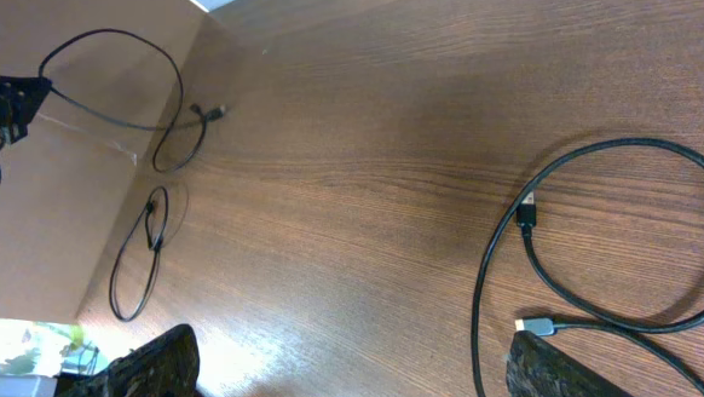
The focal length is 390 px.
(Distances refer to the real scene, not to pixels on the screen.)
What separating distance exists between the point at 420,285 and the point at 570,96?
0.22m

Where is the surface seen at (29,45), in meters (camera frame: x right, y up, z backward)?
(-0.635, 0.302, -0.778)

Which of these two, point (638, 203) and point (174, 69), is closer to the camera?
point (638, 203)

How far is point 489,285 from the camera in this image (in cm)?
32.9

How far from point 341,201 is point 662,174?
308 mm

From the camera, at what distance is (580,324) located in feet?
0.90

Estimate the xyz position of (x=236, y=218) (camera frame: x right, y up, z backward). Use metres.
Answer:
(-0.178, -0.031, -0.607)

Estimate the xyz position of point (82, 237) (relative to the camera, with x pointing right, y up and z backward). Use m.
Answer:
(-0.605, -0.088, -0.881)

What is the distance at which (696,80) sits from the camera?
11.27 inches

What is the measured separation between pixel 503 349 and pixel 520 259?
0.07 meters

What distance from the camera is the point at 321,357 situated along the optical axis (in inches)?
16.27

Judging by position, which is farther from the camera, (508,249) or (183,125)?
(183,125)

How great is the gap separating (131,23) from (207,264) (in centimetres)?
64.2

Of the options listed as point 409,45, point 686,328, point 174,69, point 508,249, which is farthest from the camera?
point 174,69

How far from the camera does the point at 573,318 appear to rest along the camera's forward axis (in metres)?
0.28

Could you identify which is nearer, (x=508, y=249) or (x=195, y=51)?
(x=508, y=249)

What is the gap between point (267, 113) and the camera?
65.5 centimetres

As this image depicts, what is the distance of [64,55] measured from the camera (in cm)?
81.9

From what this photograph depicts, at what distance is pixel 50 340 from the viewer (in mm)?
2300

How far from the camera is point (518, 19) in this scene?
405mm

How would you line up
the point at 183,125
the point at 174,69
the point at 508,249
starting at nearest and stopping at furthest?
the point at 508,249, the point at 183,125, the point at 174,69

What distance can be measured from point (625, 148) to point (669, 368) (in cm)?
15.8

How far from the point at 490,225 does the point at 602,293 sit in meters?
0.10
